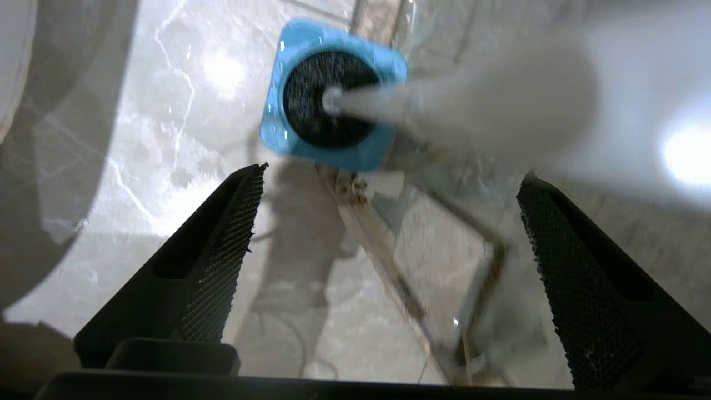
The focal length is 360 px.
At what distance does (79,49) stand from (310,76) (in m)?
0.30

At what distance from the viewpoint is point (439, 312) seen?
0.610 ft

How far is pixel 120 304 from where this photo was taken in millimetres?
66

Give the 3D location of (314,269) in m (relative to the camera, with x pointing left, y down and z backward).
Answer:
(0.061, 0.101, -0.515)

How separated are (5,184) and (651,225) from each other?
91.7cm

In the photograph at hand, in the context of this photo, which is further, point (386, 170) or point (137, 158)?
point (137, 158)

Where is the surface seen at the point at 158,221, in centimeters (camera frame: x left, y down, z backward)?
(25.3, 2.9, -45.2)

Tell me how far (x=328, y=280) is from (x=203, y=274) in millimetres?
461

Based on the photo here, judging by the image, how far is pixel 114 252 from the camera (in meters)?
0.45

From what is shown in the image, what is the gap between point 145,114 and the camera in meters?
0.41

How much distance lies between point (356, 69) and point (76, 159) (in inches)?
14.18

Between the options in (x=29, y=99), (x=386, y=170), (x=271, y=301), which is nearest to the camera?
(x=386, y=170)

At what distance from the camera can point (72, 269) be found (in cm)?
44.7

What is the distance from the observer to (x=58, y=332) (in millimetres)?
465

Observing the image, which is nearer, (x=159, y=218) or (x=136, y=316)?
(x=136, y=316)

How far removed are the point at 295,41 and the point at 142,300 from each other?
235 millimetres

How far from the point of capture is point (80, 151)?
0.41 m

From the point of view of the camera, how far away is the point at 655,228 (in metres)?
0.59

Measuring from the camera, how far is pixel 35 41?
14.73 inches

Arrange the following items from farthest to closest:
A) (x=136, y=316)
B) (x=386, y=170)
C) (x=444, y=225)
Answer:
(x=386, y=170)
(x=444, y=225)
(x=136, y=316)

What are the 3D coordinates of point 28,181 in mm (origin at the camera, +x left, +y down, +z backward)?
(381, -20, -409)

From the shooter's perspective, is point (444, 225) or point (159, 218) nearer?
point (444, 225)

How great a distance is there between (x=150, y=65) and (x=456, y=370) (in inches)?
17.06
